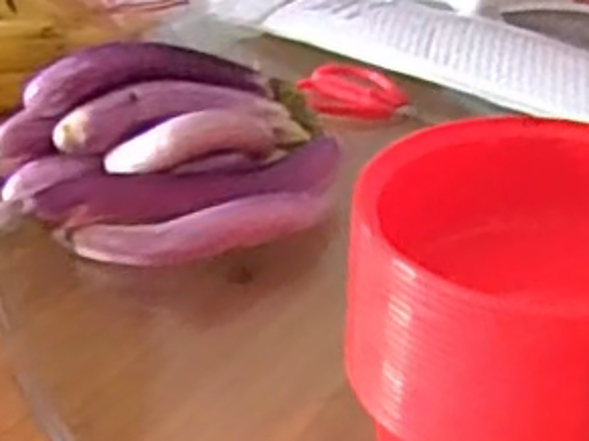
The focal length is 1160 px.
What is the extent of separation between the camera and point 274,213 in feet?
2.215

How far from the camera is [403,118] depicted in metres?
0.839

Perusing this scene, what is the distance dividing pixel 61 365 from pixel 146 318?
5.9cm

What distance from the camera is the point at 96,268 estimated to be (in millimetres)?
701

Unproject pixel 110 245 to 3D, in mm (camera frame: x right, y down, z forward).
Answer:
(-99, 13, 670)

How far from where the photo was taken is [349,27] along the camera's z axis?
94.6 cm

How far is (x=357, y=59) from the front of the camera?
92.3 cm

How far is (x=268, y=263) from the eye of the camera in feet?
2.351

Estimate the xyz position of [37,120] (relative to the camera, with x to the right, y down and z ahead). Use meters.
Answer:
(-0.147, -0.060, 0.715)

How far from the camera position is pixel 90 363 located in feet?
2.116

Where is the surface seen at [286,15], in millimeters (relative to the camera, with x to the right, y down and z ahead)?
(-6, -174, 988)

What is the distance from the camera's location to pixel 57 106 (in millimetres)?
711

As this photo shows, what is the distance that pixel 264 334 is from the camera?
25.93 inches

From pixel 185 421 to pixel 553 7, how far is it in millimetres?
605

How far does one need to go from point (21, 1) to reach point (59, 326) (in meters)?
0.407
